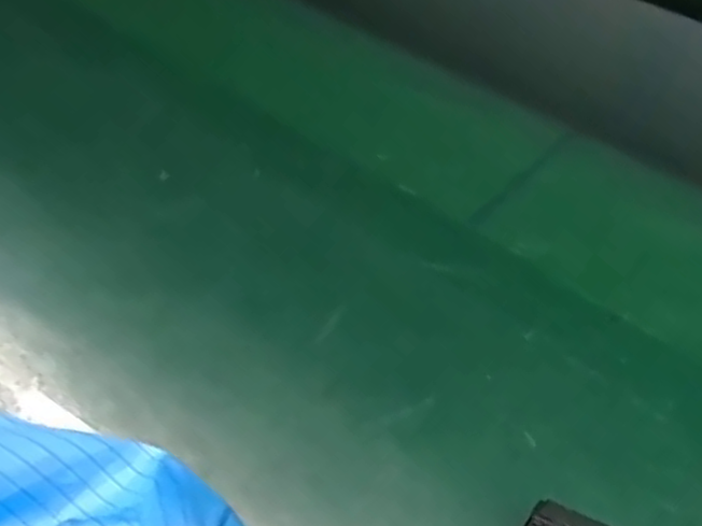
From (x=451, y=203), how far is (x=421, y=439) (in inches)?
6.10

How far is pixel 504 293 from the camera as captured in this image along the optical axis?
34.3 cm

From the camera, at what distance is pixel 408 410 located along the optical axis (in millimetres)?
303

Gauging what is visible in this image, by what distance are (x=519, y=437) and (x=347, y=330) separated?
3.57 inches

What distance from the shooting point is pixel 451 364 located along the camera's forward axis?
311mm

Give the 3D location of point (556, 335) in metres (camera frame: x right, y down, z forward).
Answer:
(0.097, 0.035, 0.321)

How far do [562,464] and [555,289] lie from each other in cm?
10.1

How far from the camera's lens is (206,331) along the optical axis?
33.8cm

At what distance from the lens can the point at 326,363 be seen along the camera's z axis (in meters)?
0.322

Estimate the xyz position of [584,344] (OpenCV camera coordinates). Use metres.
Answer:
(0.109, 0.039, 0.314)

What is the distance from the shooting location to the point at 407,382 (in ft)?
1.011

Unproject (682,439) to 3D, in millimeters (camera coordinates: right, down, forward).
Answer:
(137, 74, 268)

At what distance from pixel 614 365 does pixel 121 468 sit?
0.204 m

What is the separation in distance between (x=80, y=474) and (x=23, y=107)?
65.8 centimetres

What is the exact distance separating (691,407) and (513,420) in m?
0.078

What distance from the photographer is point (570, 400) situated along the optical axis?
0.293m

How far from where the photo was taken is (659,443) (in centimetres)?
27.0

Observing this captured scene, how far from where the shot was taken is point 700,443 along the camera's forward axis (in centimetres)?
26.5
